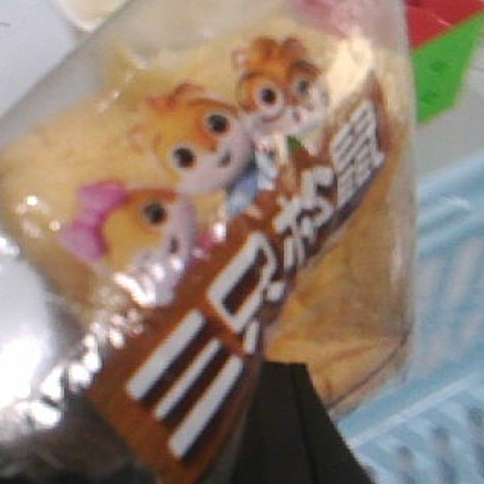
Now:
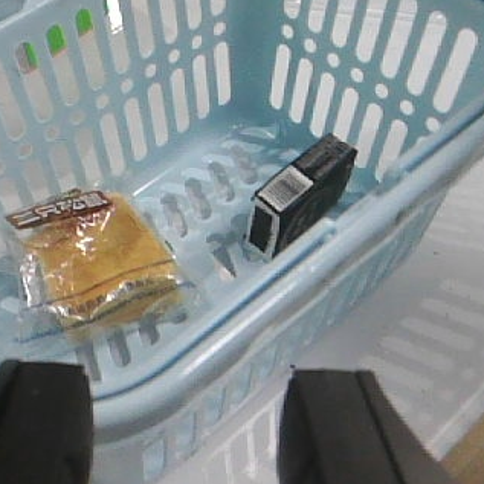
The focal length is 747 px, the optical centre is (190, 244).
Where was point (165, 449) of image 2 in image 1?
out of view
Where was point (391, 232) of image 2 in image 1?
out of view
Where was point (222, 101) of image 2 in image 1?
out of view
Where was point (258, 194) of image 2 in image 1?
out of view
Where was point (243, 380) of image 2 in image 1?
out of view
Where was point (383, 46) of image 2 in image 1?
out of view
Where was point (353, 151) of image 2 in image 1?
out of view
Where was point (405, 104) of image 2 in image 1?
out of view
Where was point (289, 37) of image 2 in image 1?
out of view
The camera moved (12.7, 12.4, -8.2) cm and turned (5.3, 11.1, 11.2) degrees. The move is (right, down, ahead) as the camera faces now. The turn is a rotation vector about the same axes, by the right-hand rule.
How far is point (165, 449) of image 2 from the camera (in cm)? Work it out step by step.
Match in image 1: out of view, so can't triangulate
Depth ≈ 36.4 cm
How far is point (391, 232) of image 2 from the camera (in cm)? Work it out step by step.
Match in image 1: out of view, so can't triangulate
Depth ≈ 29.0 cm
